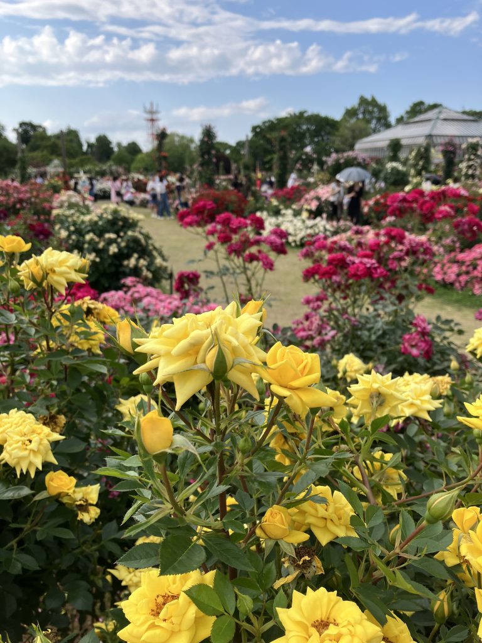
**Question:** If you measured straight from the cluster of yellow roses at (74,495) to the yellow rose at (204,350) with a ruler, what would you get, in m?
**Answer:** approx. 0.281 m

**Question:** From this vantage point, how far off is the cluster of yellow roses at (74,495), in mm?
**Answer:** approx. 626 mm

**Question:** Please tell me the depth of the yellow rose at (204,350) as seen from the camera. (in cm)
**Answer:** approx. 42.8 cm

